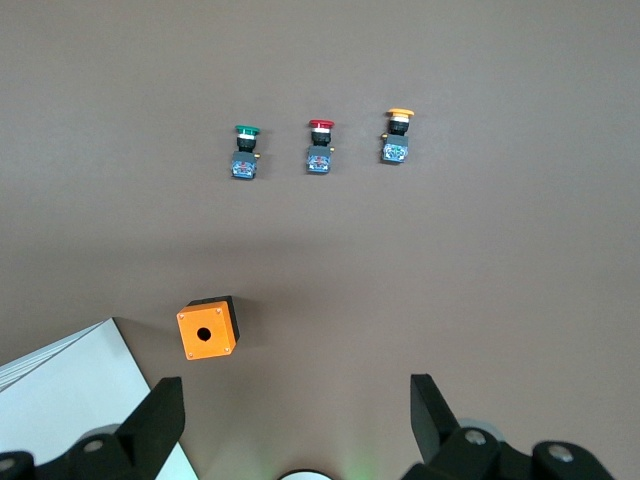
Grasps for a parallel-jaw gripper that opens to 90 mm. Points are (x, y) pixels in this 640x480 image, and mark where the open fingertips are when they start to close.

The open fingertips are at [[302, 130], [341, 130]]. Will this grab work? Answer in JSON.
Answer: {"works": true}

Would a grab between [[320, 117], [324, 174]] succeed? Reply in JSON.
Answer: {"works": true}

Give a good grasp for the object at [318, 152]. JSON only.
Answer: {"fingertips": [[303, 145], [337, 147]]}

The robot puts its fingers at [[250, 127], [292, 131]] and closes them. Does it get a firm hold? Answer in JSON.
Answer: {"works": false, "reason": "finger_hits_object"}

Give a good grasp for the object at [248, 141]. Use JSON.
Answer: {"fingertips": [[230, 149], [265, 155]]}

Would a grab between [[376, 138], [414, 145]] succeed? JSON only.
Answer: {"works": true}

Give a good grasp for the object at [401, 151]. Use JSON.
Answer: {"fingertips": [[376, 145], [411, 151]]}

